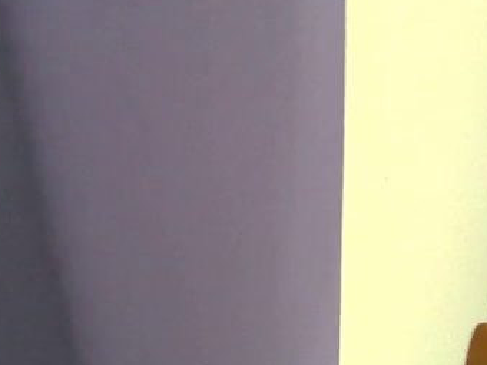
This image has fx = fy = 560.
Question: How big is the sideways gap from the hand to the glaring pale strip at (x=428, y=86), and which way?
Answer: Something like 117 millimeters to the right.

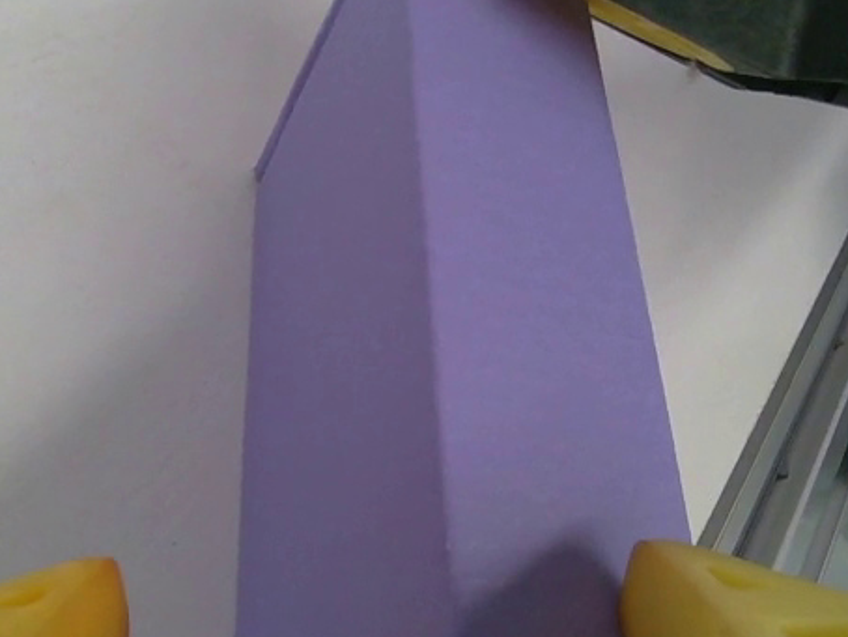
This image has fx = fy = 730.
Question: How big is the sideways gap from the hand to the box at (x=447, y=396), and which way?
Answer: Something like 12 millimeters to the right.

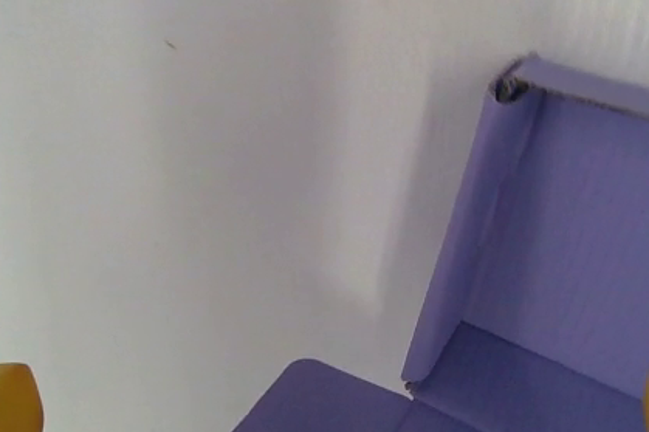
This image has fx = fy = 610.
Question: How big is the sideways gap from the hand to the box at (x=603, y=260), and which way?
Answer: Something like 87 millimeters to the right.

